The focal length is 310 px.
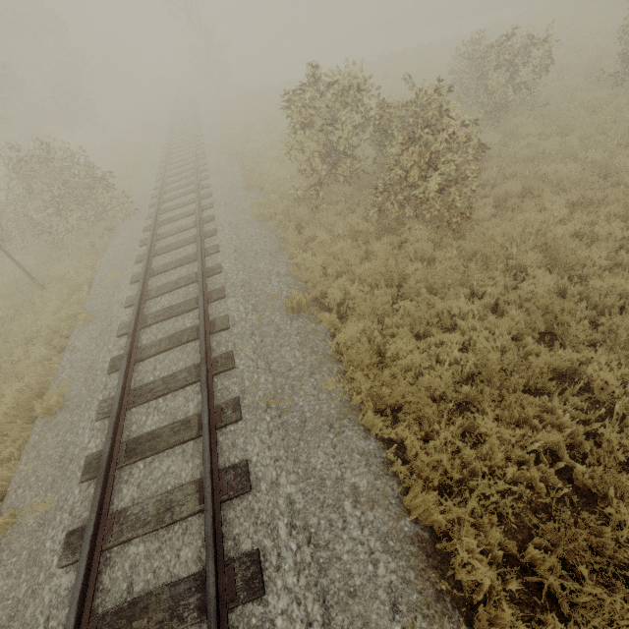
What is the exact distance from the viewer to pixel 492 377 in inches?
187

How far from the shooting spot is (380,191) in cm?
745

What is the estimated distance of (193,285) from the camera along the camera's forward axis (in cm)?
764

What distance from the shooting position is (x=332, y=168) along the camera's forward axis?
988cm

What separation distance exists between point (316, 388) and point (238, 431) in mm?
1340

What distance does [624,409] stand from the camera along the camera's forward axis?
4211 millimetres

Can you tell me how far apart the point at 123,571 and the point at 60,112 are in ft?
107

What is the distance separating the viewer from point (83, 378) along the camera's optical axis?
6.43 meters

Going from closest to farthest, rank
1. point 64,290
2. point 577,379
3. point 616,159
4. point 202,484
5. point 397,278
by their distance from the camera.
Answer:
point 202,484 < point 577,379 < point 397,278 < point 616,159 < point 64,290

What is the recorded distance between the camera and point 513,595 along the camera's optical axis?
3330mm

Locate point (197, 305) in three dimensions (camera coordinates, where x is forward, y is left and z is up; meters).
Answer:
(6.95, 2.59, 0.21)

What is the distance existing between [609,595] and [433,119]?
8.39 metres

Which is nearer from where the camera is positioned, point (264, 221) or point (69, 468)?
point (69, 468)

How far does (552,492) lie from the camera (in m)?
3.86

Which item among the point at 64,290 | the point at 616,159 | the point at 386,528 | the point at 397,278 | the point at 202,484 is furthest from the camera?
the point at 64,290

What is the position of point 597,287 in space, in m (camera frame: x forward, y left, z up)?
(5.24, -4.71, 0.45)

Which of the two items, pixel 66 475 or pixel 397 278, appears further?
pixel 397 278

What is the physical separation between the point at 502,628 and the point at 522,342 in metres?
3.63

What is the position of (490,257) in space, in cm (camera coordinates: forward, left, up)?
(658, -369, 120)

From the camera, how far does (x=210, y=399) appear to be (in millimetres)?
5043

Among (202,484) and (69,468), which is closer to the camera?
(202,484)
